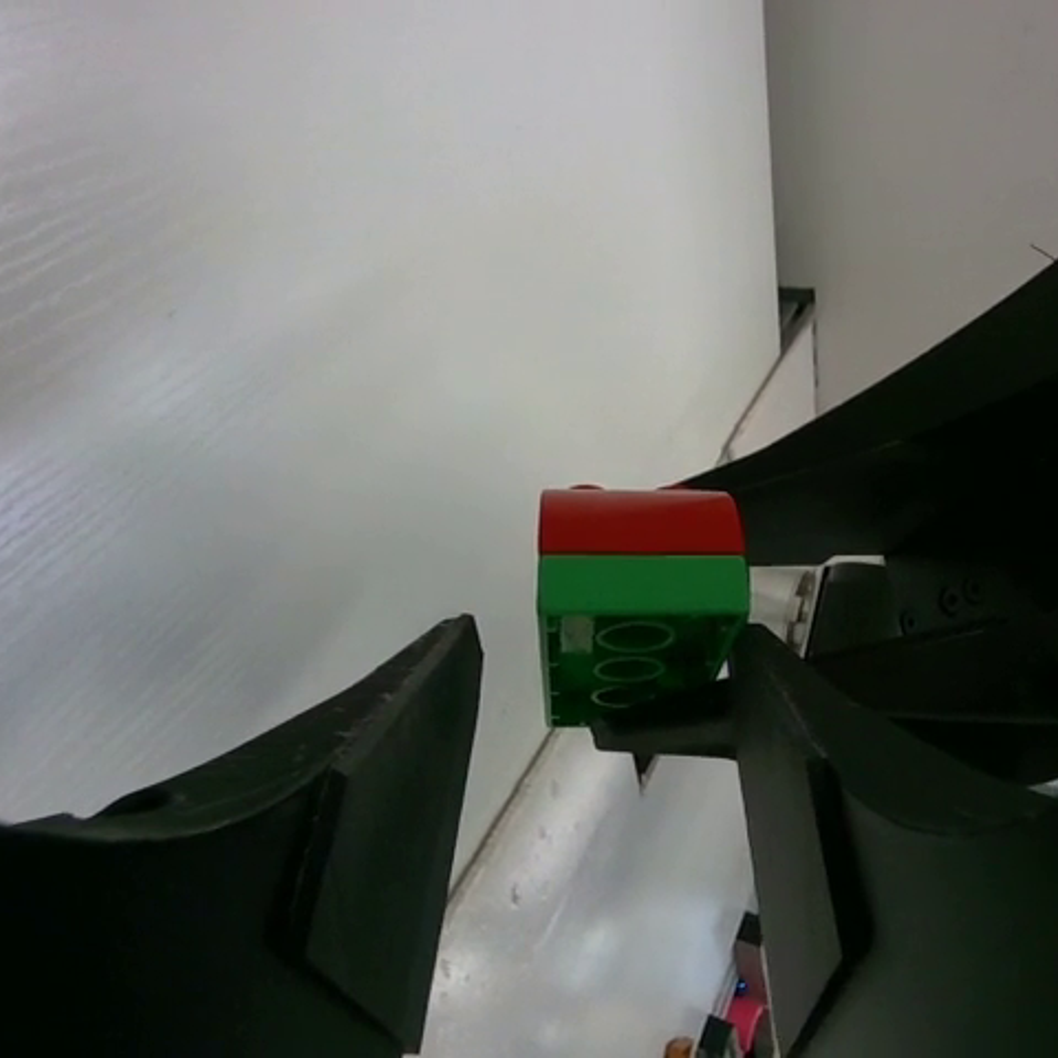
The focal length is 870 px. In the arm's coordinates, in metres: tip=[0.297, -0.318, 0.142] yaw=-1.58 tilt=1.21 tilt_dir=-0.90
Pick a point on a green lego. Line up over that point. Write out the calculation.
Green lego: pixel (638, 627)
Going straight down, the gripper lands at: (599, 637)
Offset right in the image ≈ -0.009 m, ignoring height (the point only appears right of the landing spot because of the viewpoint)
Offset up in the image ≈ 0.006 m
Image right, in the arm's axes = (cos(yaw), sin(yaw)) = (cos(-1.58), sin(-1.58)) = (-0.009, -1.000)
Image up, in the arm's axes = (-sin(yaw), cos(yaw)) = (1.000, -0.009)
Move = offset right · image right + offset up · image up = -0.009 · (-0.009, -1.000) + 0.006 · (1.000, -0.009) = (0.006, 0.009) m
New position = tip + move = (0.297, -0.318) + (0.006, 0.009) = (0.303, -0.309) m
Length of the move = √(0.006² + 0.009²) = 0.011 m
Lined up already (within 0.02 m)? 0.011 < 0.02, so yes
